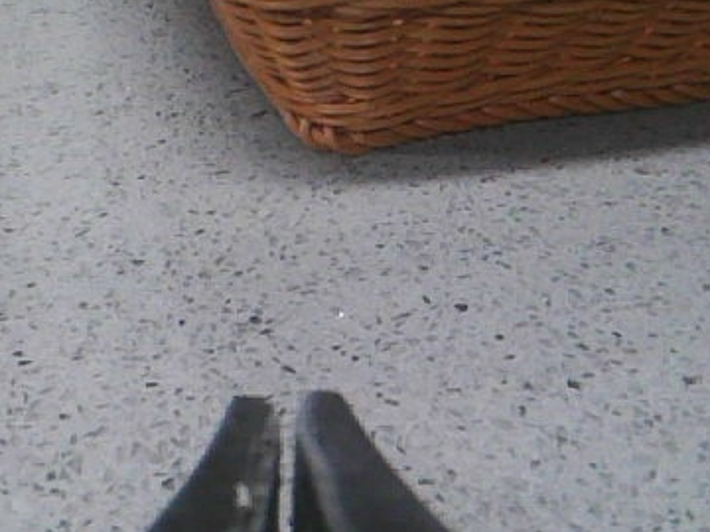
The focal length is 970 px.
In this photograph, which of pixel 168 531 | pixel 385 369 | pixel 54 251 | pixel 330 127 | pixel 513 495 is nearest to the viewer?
pixel 168 531

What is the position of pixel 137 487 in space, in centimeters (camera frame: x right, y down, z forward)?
(-3.8, 3.9, 16.8)

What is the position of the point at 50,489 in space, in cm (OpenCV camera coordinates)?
(-5.3, 3.9, 16.7)

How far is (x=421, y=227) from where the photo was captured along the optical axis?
0.237 meters

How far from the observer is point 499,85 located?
0.841 ft

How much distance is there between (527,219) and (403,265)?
37 mm

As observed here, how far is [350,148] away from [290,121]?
1.8 cm

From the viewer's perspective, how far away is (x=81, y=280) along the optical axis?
0.698ft

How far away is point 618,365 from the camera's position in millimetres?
202

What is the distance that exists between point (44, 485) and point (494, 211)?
0.128m

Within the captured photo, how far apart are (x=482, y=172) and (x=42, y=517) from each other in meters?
0.146

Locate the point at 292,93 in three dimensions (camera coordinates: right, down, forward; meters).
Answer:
(-0.016, -0.045, 0.250)

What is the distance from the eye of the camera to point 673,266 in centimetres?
23.0

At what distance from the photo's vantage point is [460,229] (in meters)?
0.238

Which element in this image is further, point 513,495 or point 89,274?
point 89,274

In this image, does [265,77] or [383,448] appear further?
[265,77]

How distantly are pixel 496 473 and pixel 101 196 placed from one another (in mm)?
122

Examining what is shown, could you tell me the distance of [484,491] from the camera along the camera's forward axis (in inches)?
6.85

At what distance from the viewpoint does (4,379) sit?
187 millimetres

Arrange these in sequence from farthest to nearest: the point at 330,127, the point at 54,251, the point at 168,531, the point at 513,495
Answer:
the point at 330,127
the point at 54,251
the point at 513,495
the point at 168,531

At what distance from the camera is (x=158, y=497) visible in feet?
0.549

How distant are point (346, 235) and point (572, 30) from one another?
0.075 metres
